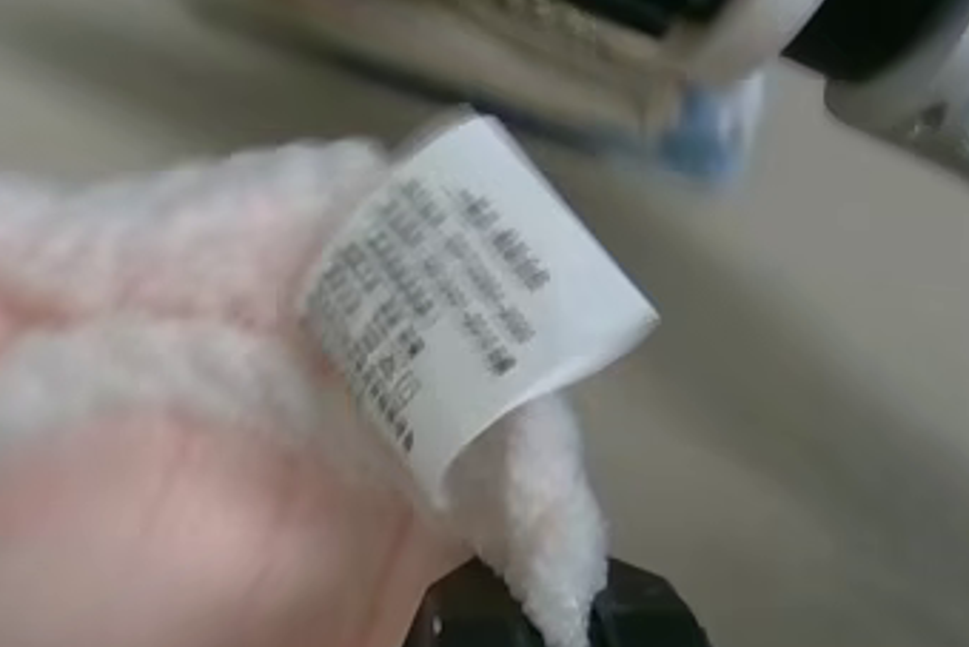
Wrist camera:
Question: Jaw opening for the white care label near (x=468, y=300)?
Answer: About 24 mm.

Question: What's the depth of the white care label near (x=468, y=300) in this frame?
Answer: Around 89 mm.

